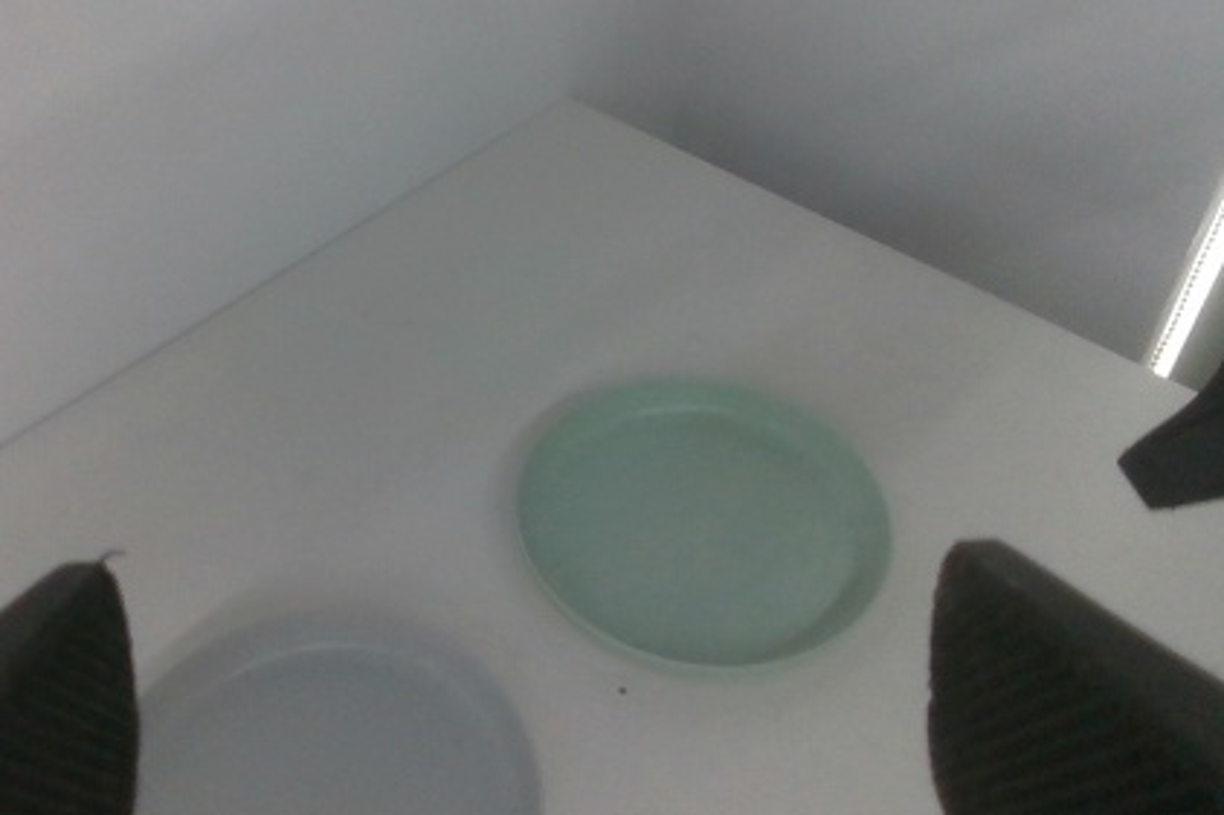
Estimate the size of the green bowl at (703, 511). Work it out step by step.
True size ≈ 18.4 cm
Edge pixels: (520, 523), (888, 523)
Apparent size = 888 - 520 = 368 px
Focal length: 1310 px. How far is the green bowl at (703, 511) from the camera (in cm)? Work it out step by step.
Distance = focal length · true size / apparent size = 1310 · 18.4 / 368 = 65.5 cm
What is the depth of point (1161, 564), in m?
0.644
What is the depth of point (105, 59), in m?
0.643
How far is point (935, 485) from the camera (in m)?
0.685
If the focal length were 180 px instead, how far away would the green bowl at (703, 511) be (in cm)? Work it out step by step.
Distance = focal length · true size / apparent size = 180 · 18.4 / 368 = 9.0 cm
